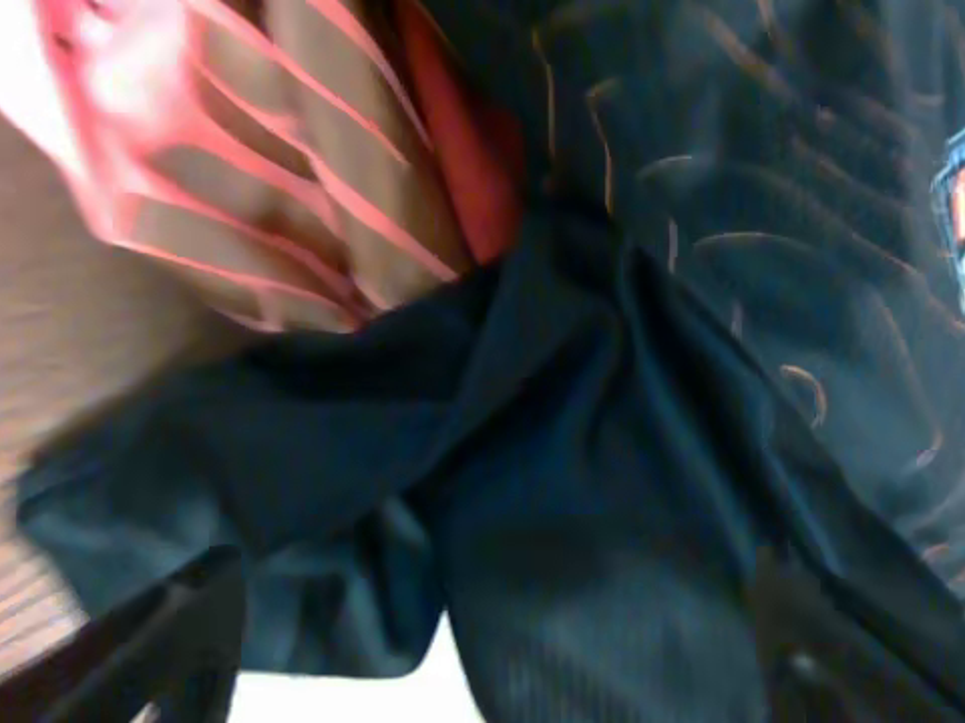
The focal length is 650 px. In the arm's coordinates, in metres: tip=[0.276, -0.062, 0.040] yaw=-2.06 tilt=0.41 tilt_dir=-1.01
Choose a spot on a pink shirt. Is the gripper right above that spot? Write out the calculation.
Pink shirt: pixel (238, 181)
Where the gripper would land: (445, 500)
Gap right in the picture: about -0.041 m
Gap up in the picture: about 0.067 m
Picture right, in the arm's axes = (cos(yaw), sin(yaw)) = (cos(-2.06), sin(-2.06)) = (-0.470, -0.883)
Picture up, in the arm's axes = (-sin(yaw), cos(yaw)) = (0.883, -0.470)
Move = gap right * picture right + gap up * picture up = -0.041 * (-0.470, -0.883) + 0.067 * (0.883, -0.470) = (0.078, 0.005) m
Goal = tip + move = (0.276, -0.062) + (0.078, 0.005) = (0.354, -0.057) m
Length of the move = sqrt(0.078^2 + 0.005^2) = 0.078 m
Lined up (within 0.02 m)? 0.078 >= 0.02, so no
